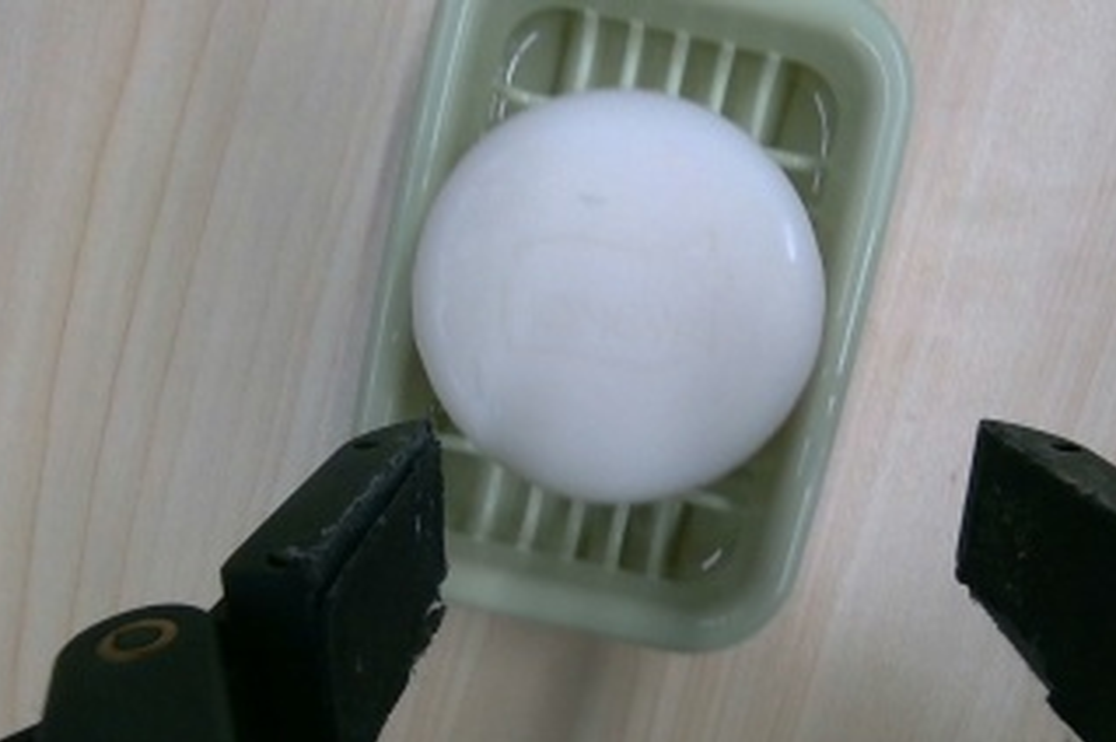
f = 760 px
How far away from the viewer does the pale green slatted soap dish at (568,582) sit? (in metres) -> The pale green slatted soap dish at (568,582) sits 0.144 m from the camera.
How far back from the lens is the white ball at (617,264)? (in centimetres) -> In this image, the depth of the white ball at (617,264) is roughly 11.8 cm.
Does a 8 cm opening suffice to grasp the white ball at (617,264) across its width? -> yes
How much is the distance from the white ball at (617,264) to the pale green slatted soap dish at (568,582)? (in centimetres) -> Straight-line distance, the white ball at (617,264) to the pale green slatted soap dish at (568,582): 6.1 cm.
